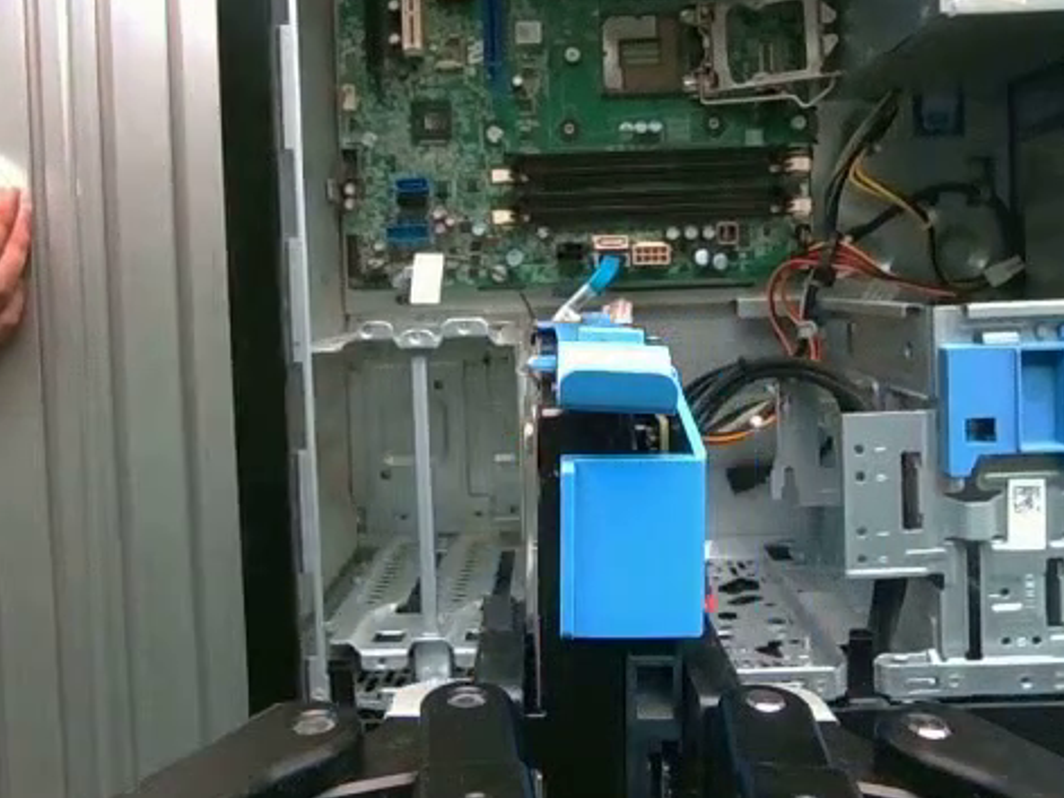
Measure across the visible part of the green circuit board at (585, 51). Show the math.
Real span ~ 24.2 cm
Edge pixels: (339, 51), (821, 51)
Apparent span = 821 - 339 = 482 px
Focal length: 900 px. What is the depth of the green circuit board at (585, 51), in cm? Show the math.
Depth = focal length * real span / apparent span = 900 * 24.2 / 482 = 45.2 cm
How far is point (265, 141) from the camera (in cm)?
30.9
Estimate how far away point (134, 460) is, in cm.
49.1
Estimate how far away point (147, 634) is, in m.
0.493
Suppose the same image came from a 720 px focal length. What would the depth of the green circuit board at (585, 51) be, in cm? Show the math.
Depth = focal length * real span / apparent span = 720 * 24.2 / 482 = 36.1 cm
